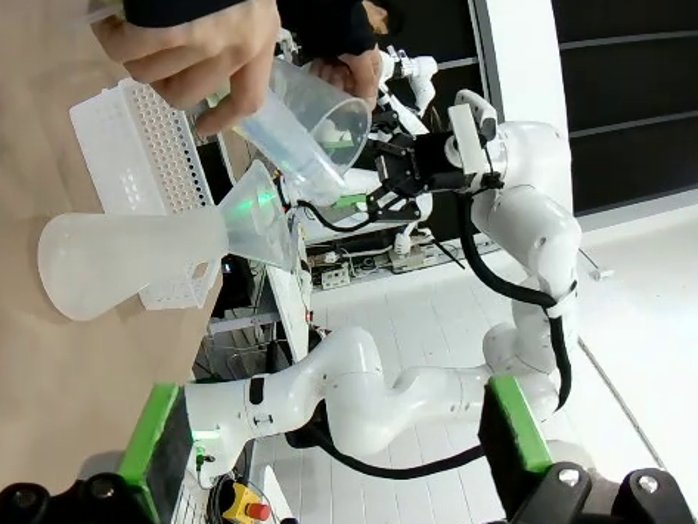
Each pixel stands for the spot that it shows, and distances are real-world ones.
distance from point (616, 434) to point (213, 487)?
282 cm
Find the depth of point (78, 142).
53 cm
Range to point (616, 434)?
293 cm
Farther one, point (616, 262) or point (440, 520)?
Point (616, 262)
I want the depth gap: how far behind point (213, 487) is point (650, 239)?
373 cm
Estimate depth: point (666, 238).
462 cm
